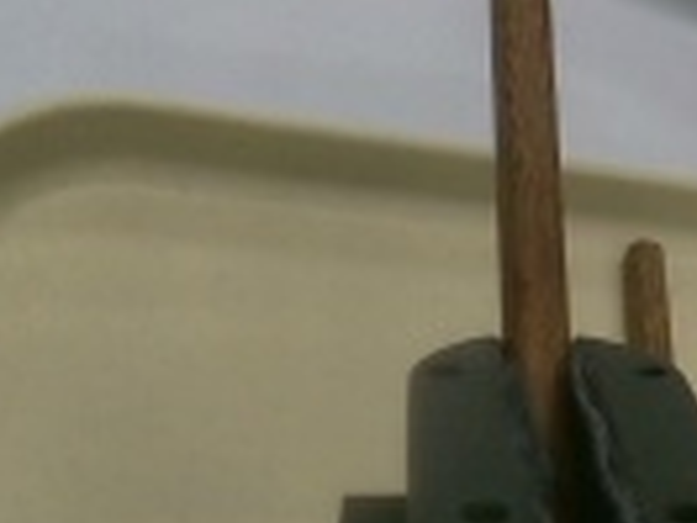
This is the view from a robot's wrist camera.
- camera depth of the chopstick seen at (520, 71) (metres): 0.119
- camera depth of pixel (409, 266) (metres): 0.201
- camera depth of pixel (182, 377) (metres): 0.172
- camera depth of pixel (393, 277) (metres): 0.198
